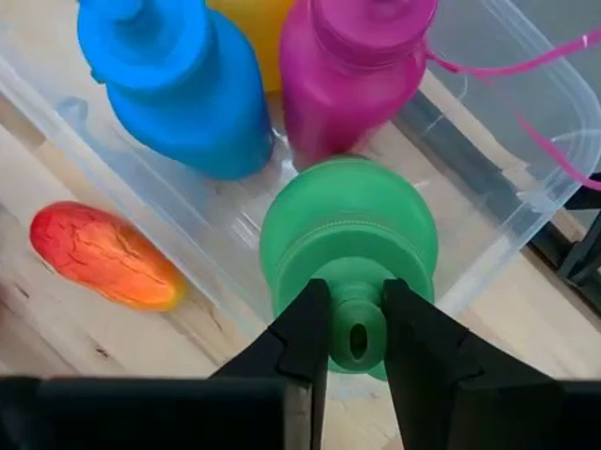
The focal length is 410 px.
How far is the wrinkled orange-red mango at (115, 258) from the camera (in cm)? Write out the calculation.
True size ≈ 11.2 cm
Edge pixels: (34, 219), (183, 291)
Size in the image = sqrt((183 - 34)^2 + (291 - 219)^2) = 165 px
Depth = focal length * true size / size in the image = 410 * 11.2 / 165 = 27.8 cm
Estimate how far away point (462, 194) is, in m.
0.336
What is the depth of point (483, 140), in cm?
32.9
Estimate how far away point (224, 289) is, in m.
0.179
